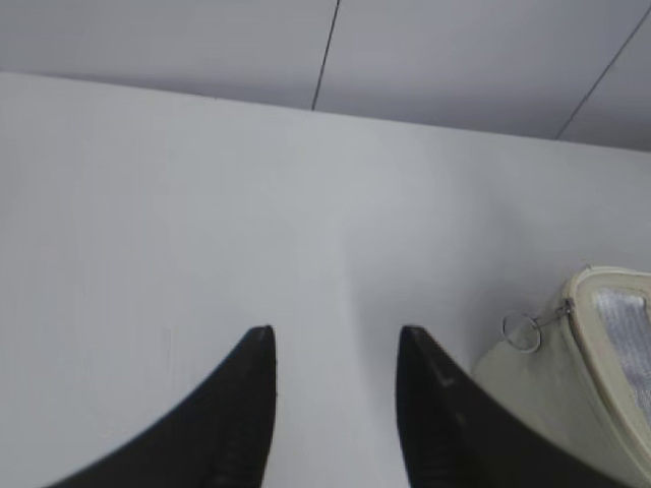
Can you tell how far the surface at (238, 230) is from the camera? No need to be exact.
48cm
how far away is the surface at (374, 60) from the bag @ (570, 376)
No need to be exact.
45cm
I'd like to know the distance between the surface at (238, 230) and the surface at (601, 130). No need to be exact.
60cm
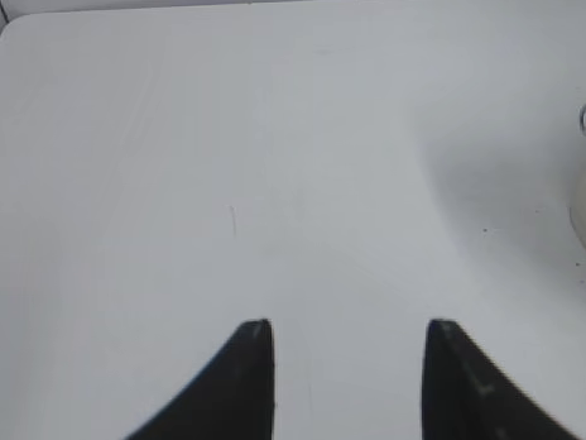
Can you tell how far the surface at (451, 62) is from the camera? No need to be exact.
60cm
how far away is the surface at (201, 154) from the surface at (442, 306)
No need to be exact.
24cm
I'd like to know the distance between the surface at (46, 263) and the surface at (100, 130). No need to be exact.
15cm
